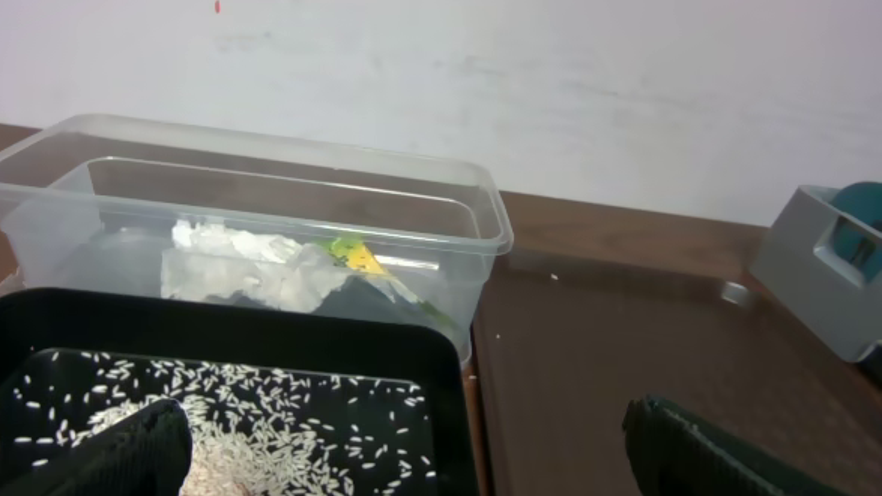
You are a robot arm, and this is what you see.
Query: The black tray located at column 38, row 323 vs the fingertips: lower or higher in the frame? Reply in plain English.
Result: The black tray located at column 38, row 323 is higher in the frame.
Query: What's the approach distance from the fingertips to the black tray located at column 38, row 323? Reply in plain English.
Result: About 173 mm along the axis.
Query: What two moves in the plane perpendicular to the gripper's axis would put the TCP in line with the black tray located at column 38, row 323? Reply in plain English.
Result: Go 222 mm to the left and 97 mm down.
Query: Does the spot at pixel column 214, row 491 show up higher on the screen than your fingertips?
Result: No.
